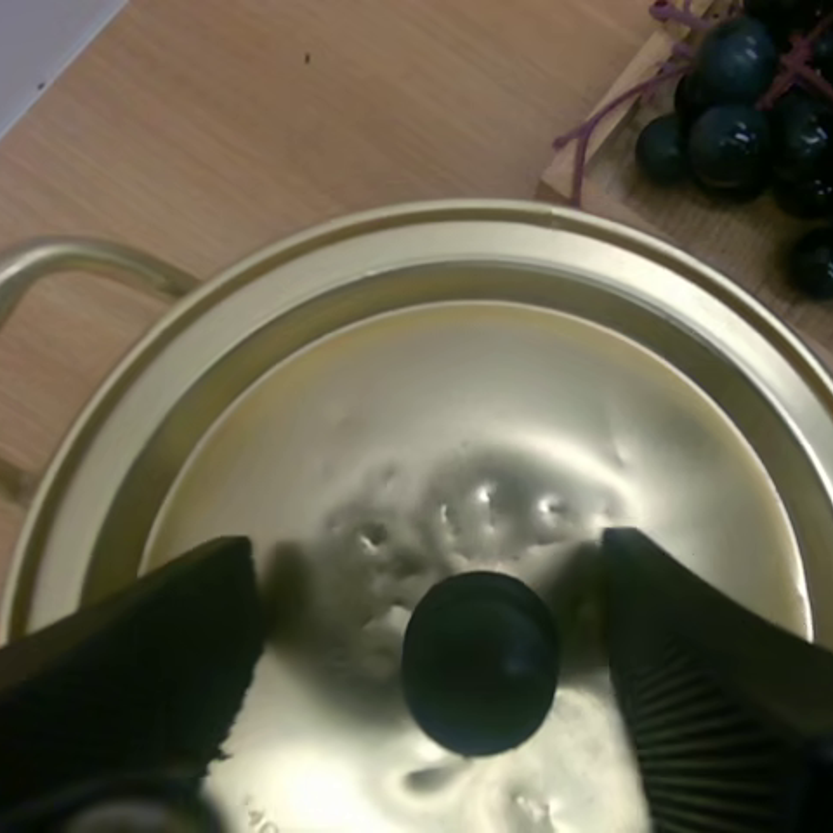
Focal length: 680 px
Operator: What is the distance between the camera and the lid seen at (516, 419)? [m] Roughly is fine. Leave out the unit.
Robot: 0.13
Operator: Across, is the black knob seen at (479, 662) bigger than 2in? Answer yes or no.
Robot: no
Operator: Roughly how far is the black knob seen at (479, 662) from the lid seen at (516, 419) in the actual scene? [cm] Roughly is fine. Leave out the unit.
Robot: 5
